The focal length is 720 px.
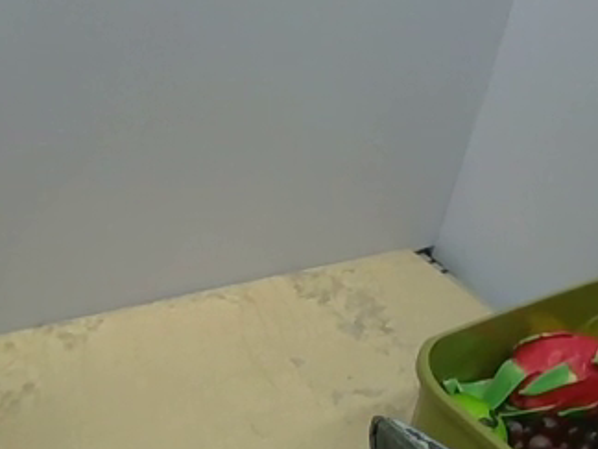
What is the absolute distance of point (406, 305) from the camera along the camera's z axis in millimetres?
1058

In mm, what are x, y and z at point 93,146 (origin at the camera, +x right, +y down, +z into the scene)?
(-231, -87, 800)

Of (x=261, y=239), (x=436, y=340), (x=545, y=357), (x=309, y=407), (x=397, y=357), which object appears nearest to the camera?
(x=436, y=340)

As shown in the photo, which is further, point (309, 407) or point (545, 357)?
point (309, 407)

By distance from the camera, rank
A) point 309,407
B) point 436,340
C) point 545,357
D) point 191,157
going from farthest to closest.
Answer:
point 191,157 > point 309,407 > point 545,357 > point 436,340

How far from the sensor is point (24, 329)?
85.8 centimetres

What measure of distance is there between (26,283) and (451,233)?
0.69m

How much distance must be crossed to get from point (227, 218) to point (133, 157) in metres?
0.17

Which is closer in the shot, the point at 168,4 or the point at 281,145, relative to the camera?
the point at 168,4

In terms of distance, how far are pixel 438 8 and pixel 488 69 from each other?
0.15 meters

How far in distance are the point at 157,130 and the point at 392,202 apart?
0.43 metres

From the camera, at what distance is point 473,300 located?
1.10 metres

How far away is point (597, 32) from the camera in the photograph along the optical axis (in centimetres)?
97.2

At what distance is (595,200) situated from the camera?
99.9 cm

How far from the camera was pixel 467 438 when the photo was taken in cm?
60.9

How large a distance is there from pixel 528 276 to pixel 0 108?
2.511ft

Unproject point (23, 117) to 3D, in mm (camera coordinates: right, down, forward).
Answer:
(-289, -113, 739)

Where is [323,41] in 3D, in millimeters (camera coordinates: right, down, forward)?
(26, -219, 916)

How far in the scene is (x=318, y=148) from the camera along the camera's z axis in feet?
3.26

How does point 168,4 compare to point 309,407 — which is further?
point 309,407

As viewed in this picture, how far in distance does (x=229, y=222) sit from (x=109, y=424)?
1.084 ft

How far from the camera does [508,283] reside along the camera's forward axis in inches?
44.44

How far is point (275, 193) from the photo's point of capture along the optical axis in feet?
3.25
